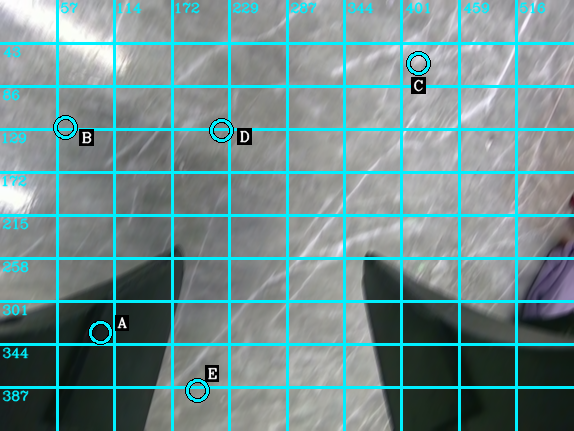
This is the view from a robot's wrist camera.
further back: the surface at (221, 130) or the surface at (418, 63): surface at (418, 63)
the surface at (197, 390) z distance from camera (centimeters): 25.5
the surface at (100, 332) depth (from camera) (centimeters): 8.5
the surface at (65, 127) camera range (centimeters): 16.9
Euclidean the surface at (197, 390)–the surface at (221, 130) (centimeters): 18.5
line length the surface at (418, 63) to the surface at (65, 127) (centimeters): 24.0
